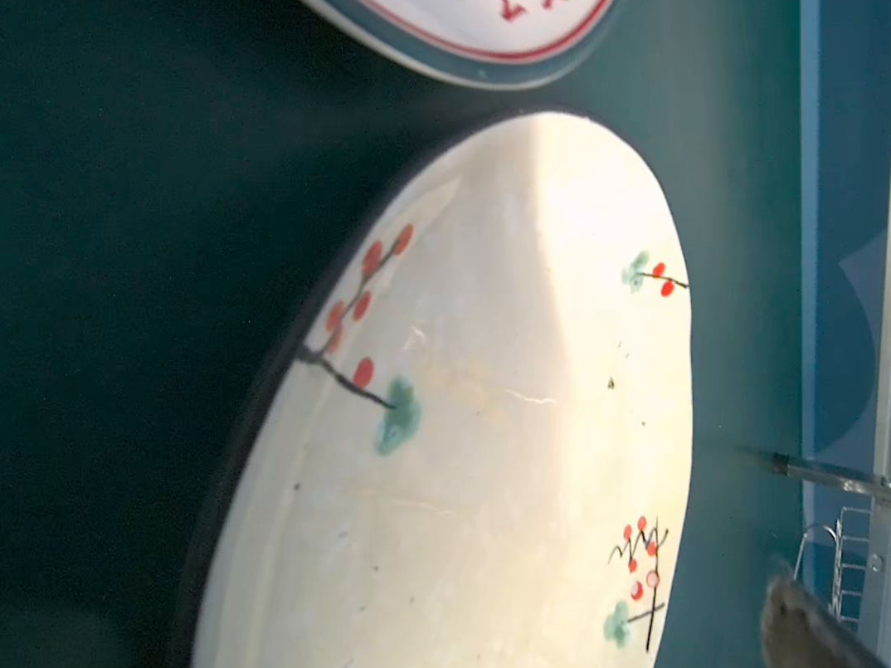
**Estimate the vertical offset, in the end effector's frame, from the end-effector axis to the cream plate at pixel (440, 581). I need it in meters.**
0.032 m down

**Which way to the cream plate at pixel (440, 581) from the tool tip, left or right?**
left

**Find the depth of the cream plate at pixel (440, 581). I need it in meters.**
0.132 m

